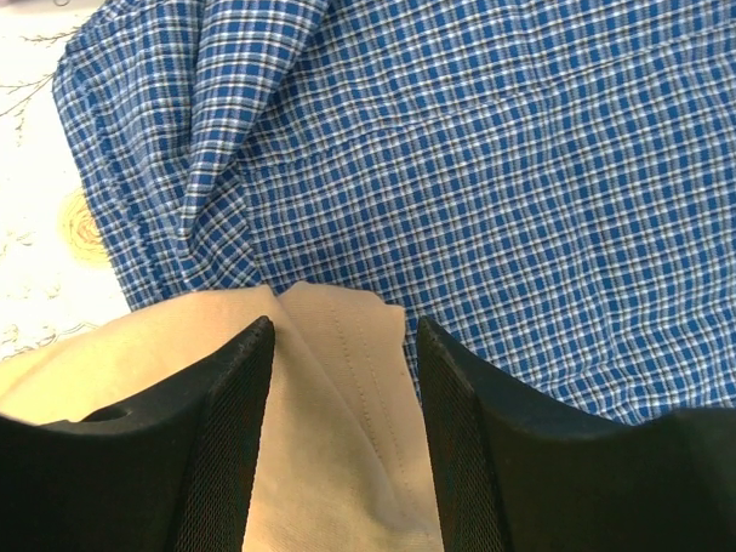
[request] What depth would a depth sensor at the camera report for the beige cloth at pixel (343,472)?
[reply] 17.0 cm
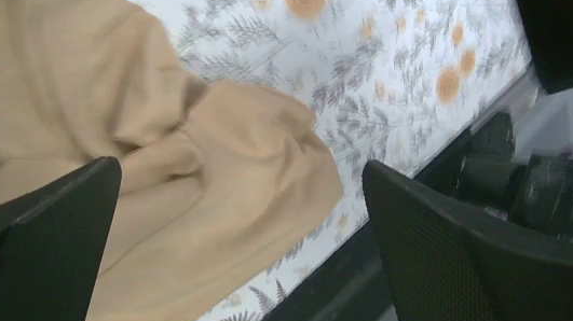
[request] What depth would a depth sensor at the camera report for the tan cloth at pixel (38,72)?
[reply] 23.5 cm
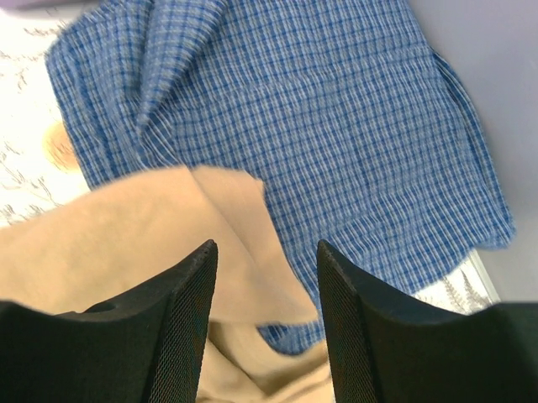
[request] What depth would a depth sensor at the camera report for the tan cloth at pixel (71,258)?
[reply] 21.9 cm
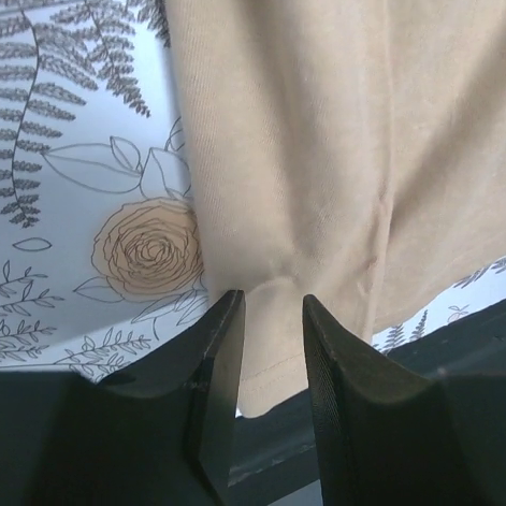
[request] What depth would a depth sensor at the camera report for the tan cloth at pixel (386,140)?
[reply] 14.5 cm
